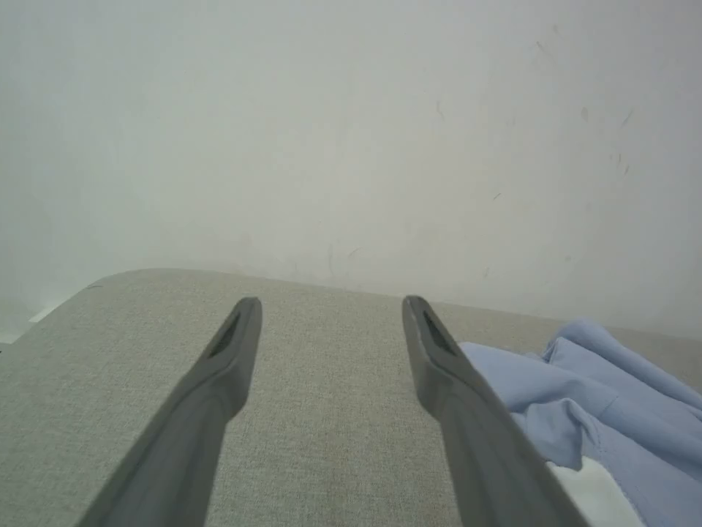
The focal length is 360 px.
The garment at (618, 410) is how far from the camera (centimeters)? 22.0 centimeters
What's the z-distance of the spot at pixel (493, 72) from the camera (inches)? 18.4 inches
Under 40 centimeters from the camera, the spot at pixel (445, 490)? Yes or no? yes
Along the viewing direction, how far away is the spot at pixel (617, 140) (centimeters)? 50.5 centimeters
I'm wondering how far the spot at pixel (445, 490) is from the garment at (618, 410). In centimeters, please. 11.7 centimeters
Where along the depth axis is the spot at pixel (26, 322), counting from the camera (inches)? 27.2 inches
